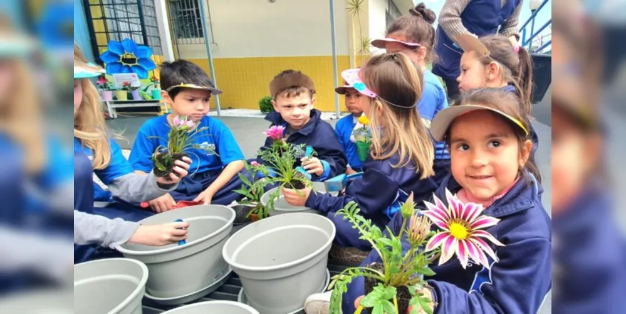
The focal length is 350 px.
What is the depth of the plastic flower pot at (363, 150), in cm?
161.0
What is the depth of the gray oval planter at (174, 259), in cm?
106.7
